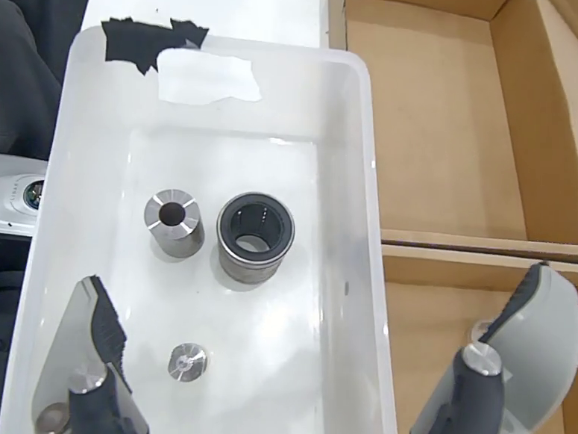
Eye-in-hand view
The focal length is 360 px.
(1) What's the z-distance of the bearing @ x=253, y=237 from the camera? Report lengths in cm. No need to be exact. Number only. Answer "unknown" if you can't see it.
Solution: 30
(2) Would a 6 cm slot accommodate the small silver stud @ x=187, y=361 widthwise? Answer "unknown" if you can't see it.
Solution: yes
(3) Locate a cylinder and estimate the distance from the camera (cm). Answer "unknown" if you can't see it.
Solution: x=175, y=222, 26 cm
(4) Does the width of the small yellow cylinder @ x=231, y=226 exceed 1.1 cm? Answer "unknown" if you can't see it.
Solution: unknown
